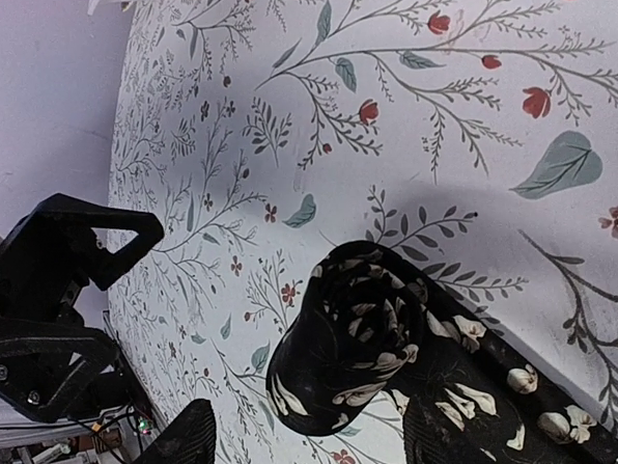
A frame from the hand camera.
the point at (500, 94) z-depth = 112 millimeters
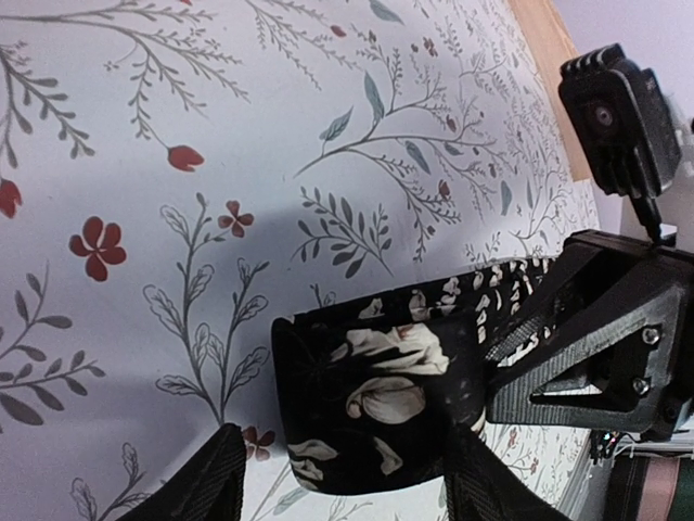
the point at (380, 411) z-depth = 92 millimeters
